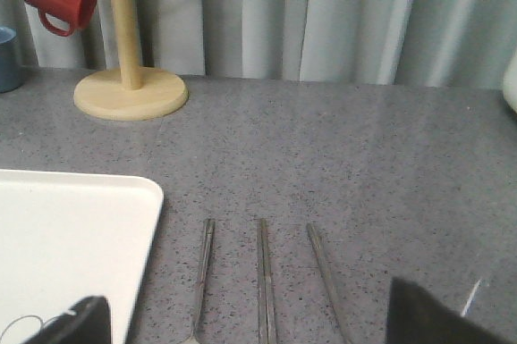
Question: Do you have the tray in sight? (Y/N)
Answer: Y.

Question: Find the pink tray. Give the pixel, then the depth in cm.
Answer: I can't tell, because I don't see any pink tray.

